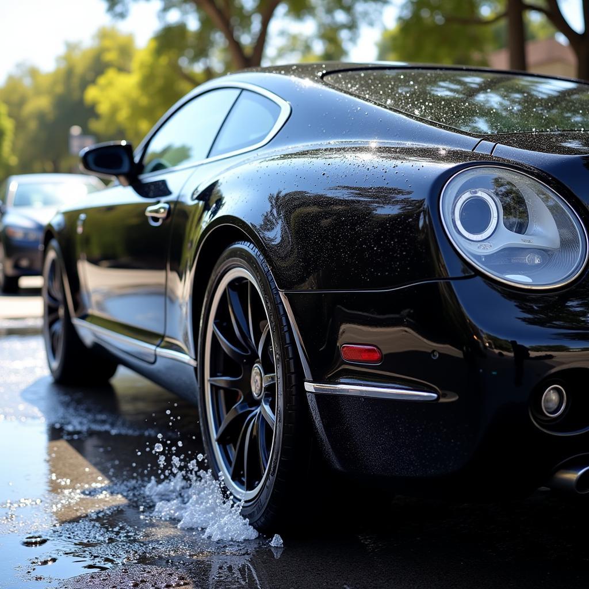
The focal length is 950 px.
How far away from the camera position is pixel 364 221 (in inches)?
94.3

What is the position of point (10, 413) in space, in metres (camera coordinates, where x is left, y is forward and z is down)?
(1.48, 4.93, 0.62)

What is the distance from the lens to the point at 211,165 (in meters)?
3.60

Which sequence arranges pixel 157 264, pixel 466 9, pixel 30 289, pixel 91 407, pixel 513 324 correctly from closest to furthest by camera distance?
pixel 513 324 < pixel 157 264 < pixel 91 407 < pixel 30 289 < pixel 466 9

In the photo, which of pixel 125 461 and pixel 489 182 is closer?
pixel 489 182

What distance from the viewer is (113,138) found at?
70.2 m

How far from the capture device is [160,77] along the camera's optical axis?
34.7m

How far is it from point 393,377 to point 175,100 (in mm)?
33667

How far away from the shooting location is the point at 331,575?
2.53m

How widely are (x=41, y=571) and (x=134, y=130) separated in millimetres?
46314

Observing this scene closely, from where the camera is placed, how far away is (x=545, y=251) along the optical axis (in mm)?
2227

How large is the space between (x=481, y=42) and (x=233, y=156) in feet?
58.5

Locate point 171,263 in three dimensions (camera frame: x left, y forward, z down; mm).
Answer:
(465, 3586, -118)

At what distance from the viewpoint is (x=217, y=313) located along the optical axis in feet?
10.2

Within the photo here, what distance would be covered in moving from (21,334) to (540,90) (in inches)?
234

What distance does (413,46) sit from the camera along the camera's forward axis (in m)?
18.5

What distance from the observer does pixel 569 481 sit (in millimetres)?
2191

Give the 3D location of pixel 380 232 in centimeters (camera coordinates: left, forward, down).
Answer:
(-21, 235, -15)

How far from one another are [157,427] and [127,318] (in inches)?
24.8

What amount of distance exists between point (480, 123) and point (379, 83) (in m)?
0.69

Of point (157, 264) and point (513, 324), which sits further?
point (157, 264)

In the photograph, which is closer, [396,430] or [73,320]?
[396,430]

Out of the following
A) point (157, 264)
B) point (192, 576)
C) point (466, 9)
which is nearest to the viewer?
point (192, 576)
